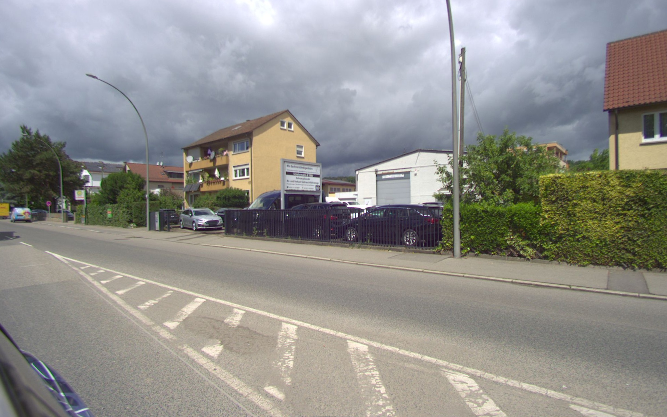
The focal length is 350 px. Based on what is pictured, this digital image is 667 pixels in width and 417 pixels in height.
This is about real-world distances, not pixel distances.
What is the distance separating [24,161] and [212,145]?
93.0 ft

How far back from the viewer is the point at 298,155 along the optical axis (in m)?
44.8

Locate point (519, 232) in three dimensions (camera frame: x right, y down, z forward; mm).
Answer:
(5070, 660, 9189)

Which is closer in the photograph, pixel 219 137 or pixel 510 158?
pixel 510 158

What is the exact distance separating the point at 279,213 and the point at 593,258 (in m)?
11.3

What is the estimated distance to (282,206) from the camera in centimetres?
1607

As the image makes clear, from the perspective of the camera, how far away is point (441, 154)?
31.9m

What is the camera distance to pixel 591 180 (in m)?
8.05

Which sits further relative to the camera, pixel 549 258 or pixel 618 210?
pixel 549 258

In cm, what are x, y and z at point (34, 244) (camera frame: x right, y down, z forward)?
(-1352, 166, 1597)

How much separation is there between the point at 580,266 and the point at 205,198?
3540 centimetres

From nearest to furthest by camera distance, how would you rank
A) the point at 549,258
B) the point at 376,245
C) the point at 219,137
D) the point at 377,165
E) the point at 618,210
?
1. the point at 618,210
2. the point at 549,258
3. the point at 376,245
4. the point at 377,165
5. the point at 219,137

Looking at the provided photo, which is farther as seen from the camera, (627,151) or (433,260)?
(627,151)

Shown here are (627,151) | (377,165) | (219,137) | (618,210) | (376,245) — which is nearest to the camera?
(618,210)

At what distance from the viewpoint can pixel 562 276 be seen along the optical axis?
740 cm

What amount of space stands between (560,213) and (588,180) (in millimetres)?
956

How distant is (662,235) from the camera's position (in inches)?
290

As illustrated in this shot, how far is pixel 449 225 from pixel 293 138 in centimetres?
3232

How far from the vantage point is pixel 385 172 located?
3583cm

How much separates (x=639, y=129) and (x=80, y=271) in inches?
938

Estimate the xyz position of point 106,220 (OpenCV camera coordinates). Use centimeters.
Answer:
(-1991, 114, 3110)

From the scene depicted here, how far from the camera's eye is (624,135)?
17.6 m

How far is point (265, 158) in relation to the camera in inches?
1471
